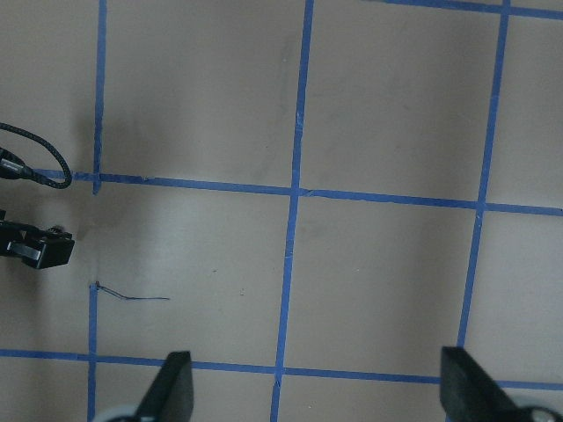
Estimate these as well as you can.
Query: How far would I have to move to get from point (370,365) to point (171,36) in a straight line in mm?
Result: about 488 millimetres
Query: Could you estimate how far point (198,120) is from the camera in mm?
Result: about 501 millimetres
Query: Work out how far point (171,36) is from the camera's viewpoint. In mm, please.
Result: about 488 millimetres
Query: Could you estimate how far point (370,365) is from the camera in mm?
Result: about 548 millimetres
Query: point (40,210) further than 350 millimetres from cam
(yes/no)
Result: yes
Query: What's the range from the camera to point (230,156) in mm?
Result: about 508 millimetres
